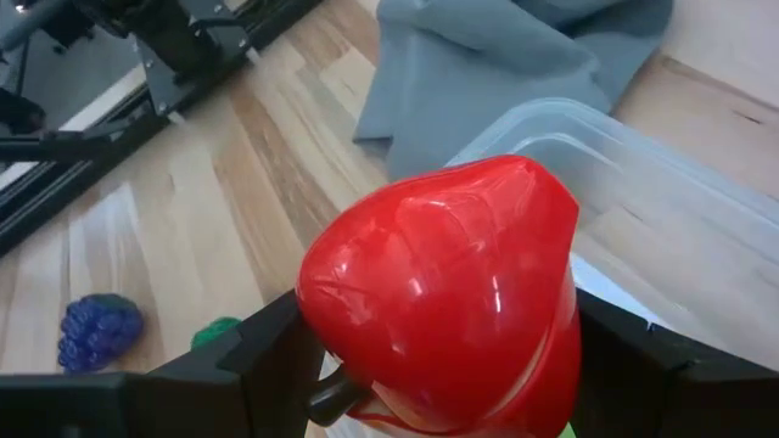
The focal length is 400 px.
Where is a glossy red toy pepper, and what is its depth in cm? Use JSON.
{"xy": [436, 297], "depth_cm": 6.4}
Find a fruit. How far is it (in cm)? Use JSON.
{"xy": [101, 326], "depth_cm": 27.7}
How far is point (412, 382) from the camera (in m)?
0.064
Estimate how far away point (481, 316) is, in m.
0.063
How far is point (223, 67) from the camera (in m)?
0.413
